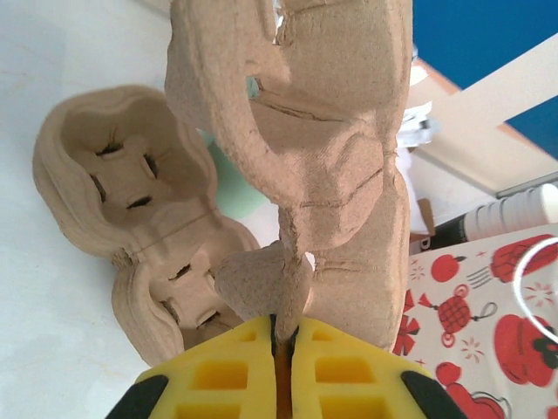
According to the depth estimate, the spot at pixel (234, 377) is 2.8 in from the camera.
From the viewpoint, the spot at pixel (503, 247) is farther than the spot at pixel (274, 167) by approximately 10.5 in.
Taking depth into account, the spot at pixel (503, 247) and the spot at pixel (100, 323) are 15.0 in apart.
